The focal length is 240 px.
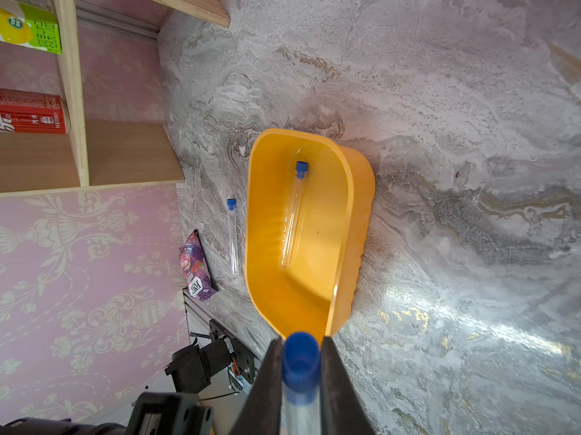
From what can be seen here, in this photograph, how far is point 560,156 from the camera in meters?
0.16

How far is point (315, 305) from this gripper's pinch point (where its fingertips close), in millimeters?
274

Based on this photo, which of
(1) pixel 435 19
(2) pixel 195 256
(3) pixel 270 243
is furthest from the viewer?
(2) pixel 195 256

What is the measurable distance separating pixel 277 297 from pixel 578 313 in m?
0.31

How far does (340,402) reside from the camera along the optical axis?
6.6cm

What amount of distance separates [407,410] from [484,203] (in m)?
0.24

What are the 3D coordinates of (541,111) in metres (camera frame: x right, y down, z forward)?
(0.177, -0.070, 0.164)

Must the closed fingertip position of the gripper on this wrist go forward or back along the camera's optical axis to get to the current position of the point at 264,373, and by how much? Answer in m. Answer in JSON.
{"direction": "back", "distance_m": 0.020}

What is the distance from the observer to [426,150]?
0.731ft

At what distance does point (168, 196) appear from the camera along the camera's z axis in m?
0.77

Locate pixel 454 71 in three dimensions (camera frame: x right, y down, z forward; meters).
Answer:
(0.137, -0.114, 0.197)

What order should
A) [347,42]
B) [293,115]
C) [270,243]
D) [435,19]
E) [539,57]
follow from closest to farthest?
1. [539,57]
2. [435,19]
3. [347,42]
4. [293,115]
5. [270,243]

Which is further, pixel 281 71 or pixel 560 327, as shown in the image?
pixel 281 71

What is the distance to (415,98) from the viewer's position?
223 mm

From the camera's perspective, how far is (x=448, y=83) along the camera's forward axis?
0.20 metres

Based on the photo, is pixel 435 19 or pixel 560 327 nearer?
pixel 560 327

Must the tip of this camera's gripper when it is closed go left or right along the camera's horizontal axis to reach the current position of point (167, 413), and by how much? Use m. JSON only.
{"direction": "left", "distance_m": 0.085}

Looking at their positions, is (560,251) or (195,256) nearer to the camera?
(560,251)

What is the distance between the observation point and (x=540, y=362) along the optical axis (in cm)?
18.7

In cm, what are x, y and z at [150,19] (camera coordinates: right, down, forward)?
(-36.8, -48.9, 64.9)

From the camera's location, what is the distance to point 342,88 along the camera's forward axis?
277 millimetres

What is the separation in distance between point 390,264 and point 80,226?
0.75m

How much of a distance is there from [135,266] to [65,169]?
1.033 feet

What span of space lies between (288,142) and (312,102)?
2.31 inches

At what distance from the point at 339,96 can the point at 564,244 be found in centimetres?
23.3

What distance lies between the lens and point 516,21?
16.6cm

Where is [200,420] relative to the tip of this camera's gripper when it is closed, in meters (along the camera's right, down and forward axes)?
(-0.071, 0.093, 0.092)
